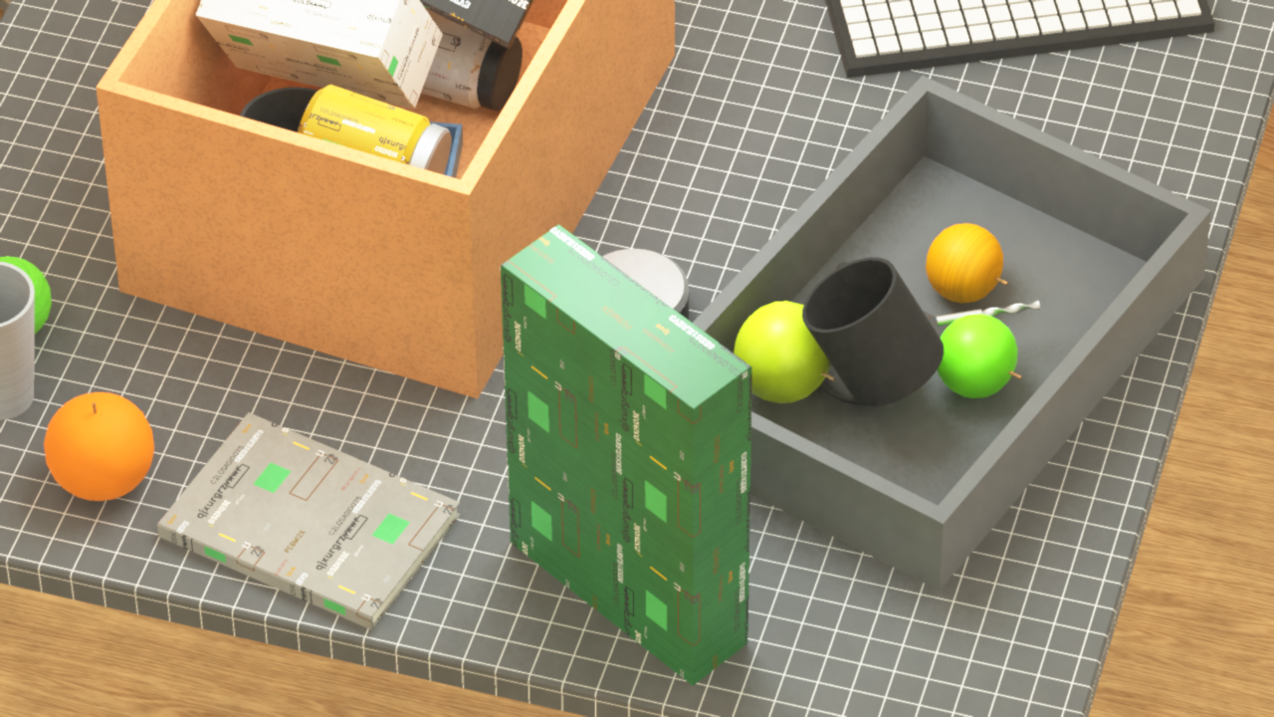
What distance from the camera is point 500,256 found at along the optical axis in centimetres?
391.0

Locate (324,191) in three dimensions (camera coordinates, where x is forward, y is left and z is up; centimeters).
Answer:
(385.5, 22.9, 12.3)

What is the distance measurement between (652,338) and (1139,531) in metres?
0.474

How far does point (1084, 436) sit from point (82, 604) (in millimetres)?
1322

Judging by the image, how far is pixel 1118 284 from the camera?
402.9 cm

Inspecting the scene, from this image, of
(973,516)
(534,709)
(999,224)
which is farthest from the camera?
(534,709)

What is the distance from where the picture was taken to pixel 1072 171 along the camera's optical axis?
13.221ft

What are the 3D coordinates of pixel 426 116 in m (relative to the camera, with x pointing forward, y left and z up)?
(4.158, 0.167, 0.192)

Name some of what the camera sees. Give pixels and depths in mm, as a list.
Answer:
- book (310, 520): 3858 mm

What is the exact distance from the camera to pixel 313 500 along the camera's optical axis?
3.871 m

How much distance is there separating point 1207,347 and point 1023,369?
1195 mm

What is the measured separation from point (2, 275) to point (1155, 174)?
0.907 meters

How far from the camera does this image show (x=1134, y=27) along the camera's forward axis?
4.205 metres

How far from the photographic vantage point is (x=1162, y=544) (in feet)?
16.284

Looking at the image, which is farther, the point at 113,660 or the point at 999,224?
the point at 113,660

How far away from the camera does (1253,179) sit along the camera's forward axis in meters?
5.289

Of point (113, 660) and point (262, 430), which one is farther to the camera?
point (113, 660)

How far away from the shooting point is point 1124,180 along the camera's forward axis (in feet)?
13.136
